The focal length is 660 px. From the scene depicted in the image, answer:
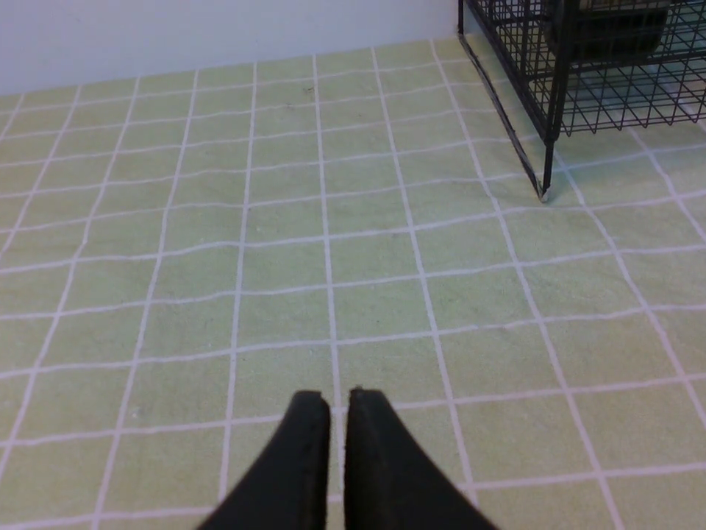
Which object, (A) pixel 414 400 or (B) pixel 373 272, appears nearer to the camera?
(A) pixel 414 400

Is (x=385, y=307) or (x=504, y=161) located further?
(x=504, y=161)

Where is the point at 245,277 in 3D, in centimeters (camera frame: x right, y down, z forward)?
(-5.7, 0.7, 34.7)

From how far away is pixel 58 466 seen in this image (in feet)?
0.87

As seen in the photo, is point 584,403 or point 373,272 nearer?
point 584,403

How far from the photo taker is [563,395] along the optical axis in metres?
0.28

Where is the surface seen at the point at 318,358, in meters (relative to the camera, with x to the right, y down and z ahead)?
(-0.016, 0.043, 0.304)

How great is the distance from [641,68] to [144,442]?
417 millimetres

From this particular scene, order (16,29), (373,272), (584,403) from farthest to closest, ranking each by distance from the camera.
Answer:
(16,29) > (373,272) > (584,403)

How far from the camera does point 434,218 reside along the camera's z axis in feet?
1.24

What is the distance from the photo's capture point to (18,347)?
0.31 meters

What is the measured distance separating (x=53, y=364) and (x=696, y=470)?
0.905ft

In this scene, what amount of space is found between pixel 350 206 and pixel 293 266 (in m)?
0.06

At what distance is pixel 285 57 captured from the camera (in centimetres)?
54.4

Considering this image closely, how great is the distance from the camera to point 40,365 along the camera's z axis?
0.31 metres

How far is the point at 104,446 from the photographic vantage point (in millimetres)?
271

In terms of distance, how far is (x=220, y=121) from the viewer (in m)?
0.47

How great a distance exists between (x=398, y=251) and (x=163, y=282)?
0.413 ft

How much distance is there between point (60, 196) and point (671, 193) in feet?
1.19

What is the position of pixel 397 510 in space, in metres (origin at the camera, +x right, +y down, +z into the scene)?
(0.005, 0.028, 0.076)

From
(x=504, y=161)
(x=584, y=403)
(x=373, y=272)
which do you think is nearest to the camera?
(x=584, y=403)

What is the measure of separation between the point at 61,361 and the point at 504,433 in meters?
0.20

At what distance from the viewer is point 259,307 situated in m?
0.33
